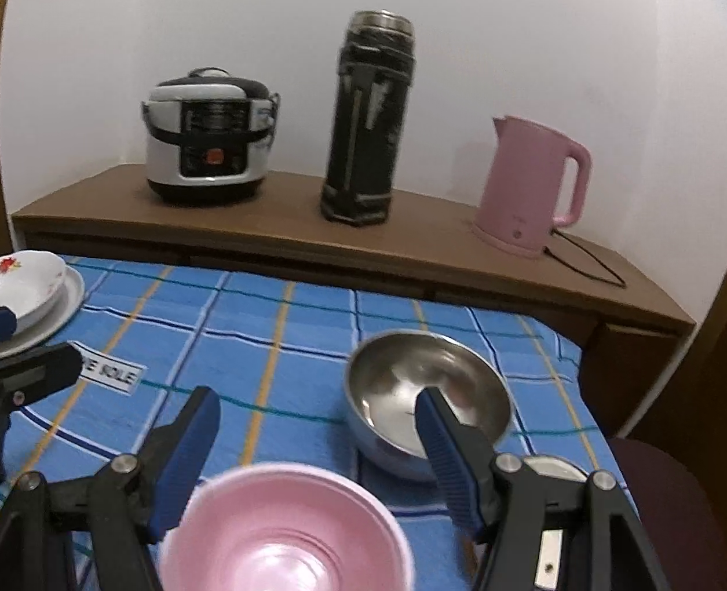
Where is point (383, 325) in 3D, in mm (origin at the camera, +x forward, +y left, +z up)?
(397, -23, -33)

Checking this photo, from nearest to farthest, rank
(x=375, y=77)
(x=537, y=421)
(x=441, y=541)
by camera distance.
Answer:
1. (x=441, y=541)
2. (x=537, y=421)
3. (x=375, y=77)

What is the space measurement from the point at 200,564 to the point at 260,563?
3.7 centimetres

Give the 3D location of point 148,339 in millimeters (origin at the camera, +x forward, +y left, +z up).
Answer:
(295, 206, -42)

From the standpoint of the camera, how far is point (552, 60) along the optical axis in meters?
0.650

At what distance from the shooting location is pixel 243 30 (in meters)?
0.602

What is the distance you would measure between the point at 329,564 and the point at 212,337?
23.4cm

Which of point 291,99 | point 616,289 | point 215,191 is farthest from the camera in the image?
point 291,99

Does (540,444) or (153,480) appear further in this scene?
(540,444)

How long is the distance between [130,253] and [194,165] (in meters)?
0.164

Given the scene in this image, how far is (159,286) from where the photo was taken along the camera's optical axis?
36.9cm

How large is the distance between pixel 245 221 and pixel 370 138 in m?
0.213

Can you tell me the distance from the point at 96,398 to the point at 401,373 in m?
0.257

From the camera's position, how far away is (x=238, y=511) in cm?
16.7

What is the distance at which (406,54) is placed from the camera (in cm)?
42.4

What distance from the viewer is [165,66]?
61.9 centimetres

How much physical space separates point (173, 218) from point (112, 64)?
546 mm

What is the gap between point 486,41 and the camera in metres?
0.638

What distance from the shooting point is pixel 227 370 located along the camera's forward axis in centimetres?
28.9

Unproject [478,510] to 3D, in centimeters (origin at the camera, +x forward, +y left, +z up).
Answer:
(6.8, -2.8, -4.9)

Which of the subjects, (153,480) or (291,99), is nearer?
(153,480)

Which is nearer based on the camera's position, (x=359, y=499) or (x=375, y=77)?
(x=359, y=499)

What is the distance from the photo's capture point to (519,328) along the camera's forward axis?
0.451 metres
